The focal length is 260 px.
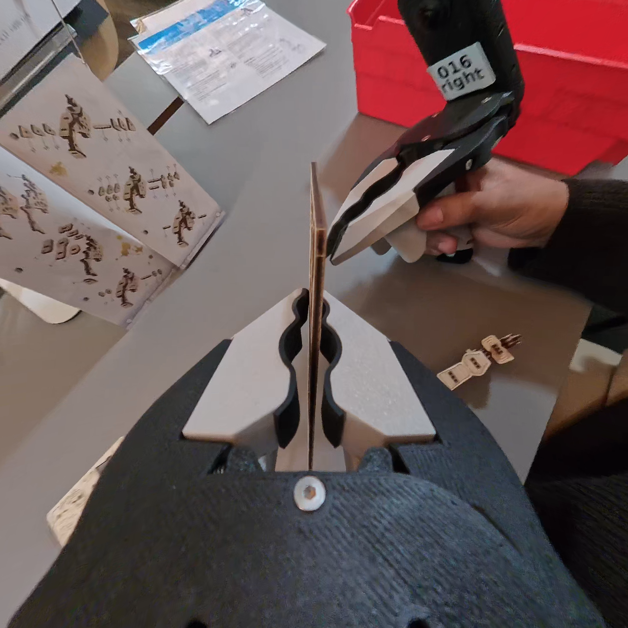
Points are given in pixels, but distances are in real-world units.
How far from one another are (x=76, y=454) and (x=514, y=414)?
1.361 feet

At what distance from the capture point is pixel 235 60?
0.423 m

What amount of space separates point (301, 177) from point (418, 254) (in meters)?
0.207

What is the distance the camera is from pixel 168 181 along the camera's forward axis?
273 mm

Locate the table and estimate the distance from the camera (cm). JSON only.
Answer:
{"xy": [258, 190], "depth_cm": 33.8}

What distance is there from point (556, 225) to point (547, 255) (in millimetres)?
27

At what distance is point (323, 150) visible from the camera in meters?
0.345

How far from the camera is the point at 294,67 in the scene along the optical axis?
0.400 m

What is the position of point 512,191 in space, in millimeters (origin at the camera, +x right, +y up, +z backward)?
(139, 86, -185)

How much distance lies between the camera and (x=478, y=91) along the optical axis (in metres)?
0.189

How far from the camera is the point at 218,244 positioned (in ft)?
1.049

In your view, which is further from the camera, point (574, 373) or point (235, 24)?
point (235, 24)

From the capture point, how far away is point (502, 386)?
23.5 cm

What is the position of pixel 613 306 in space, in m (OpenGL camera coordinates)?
(0.255, 0.006, -0.225)

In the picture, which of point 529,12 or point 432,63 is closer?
point 432,63

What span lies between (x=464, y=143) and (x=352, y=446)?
19.1 cm

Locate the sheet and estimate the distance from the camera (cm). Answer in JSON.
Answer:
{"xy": [316, 271], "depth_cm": 8.3}

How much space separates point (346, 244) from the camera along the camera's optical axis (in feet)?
0.573

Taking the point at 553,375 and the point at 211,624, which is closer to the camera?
the point at 211,624
